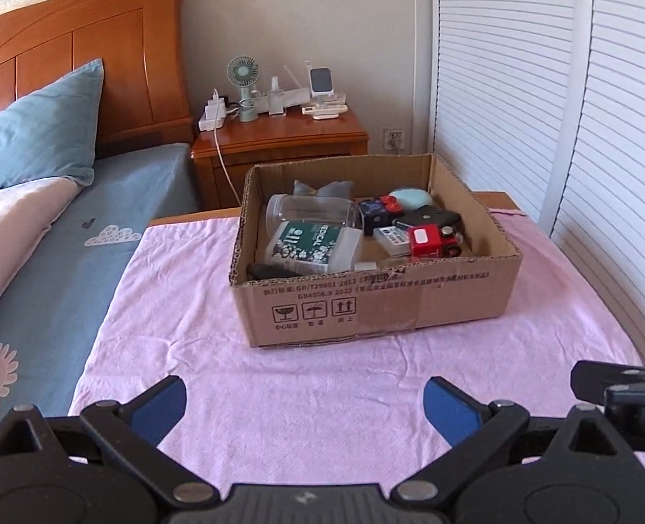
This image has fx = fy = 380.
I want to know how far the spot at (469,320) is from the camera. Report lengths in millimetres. Approx. 346 mm
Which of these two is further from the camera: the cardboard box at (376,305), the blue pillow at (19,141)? The blue pillow
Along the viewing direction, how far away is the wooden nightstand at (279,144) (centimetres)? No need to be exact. Approx. 96 cm
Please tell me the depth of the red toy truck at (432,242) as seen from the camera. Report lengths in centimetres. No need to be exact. Approx. 35 cm
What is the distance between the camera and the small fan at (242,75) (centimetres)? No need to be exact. Approx. 104 cm
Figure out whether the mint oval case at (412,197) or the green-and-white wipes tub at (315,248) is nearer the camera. The green-and-white wipes tub
